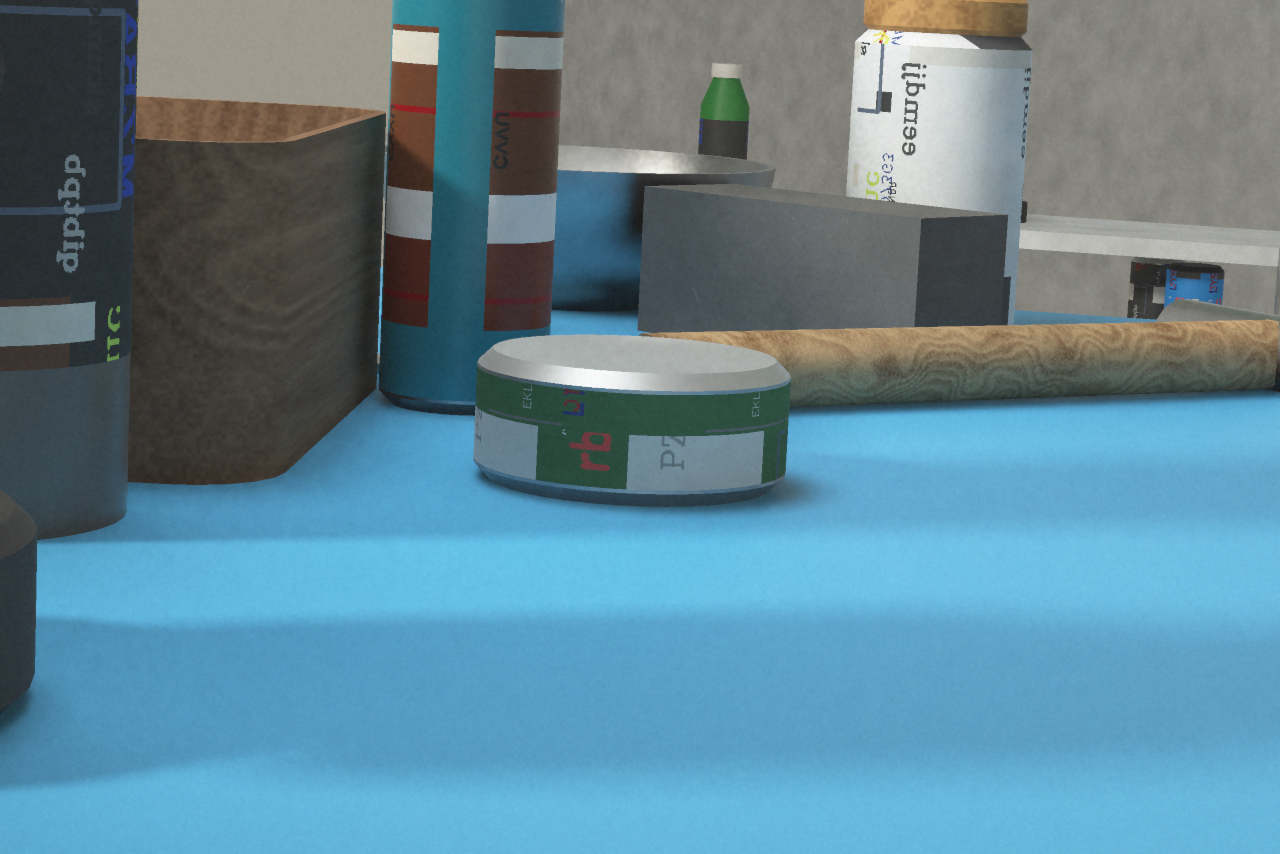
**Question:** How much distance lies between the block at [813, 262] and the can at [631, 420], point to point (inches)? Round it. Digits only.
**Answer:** 13

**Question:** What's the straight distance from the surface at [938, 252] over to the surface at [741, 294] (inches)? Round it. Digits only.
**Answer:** 3

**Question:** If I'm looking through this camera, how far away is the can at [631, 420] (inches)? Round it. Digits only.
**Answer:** 29

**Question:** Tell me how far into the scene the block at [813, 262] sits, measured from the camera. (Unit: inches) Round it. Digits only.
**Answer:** 42

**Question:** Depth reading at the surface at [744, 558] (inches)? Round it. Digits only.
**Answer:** 27

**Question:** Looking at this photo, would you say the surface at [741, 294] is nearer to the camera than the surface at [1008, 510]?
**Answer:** no

